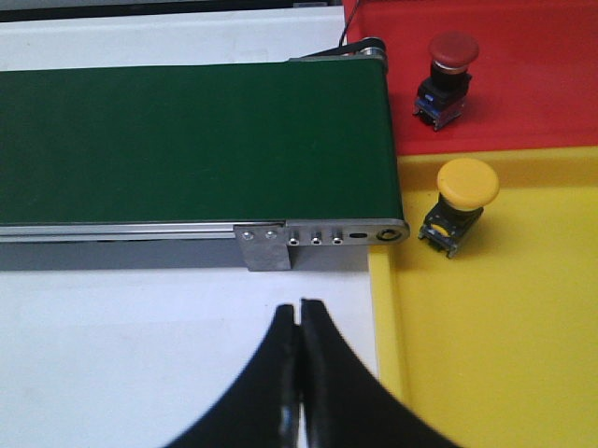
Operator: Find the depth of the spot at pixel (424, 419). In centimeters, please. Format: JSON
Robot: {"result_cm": 29.4}
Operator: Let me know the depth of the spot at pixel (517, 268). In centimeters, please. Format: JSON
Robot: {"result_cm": 34.3}
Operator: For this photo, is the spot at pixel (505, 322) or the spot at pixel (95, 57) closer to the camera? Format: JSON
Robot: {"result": "spot at pixel (505, 322)"}
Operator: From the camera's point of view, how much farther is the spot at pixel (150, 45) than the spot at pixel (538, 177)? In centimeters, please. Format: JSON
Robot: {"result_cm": 13.1}
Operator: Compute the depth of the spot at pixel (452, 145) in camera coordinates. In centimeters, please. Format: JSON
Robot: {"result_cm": 37.2}
